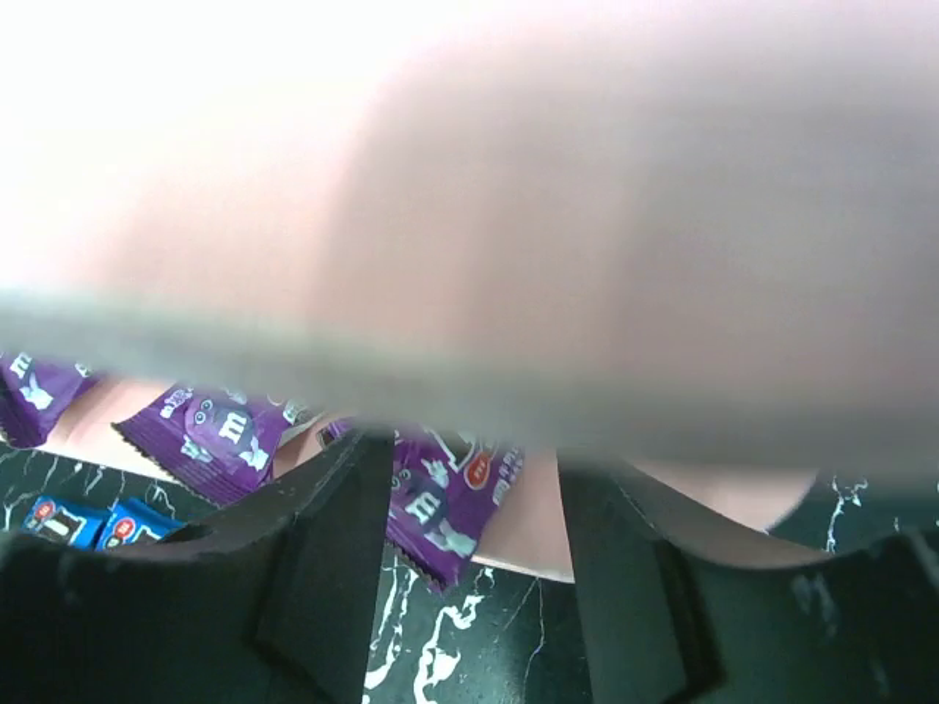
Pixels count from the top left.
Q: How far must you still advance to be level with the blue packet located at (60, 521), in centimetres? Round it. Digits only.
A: 8
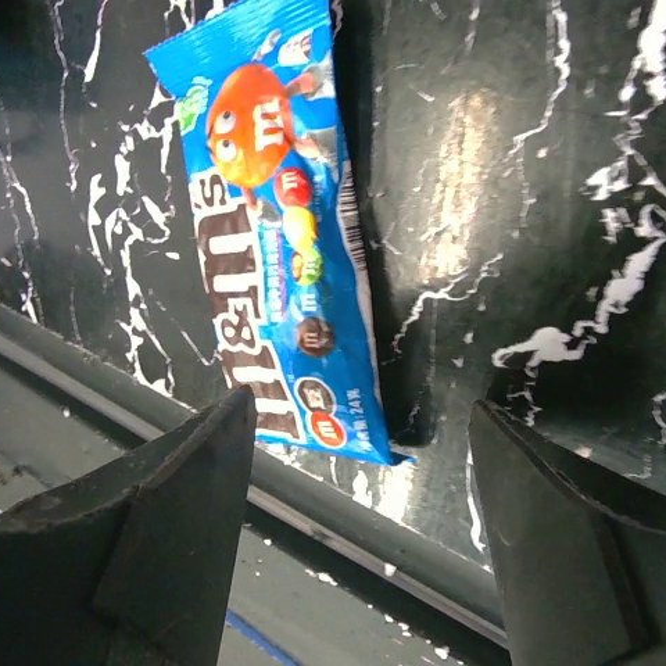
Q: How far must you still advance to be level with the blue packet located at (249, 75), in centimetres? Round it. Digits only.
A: 6
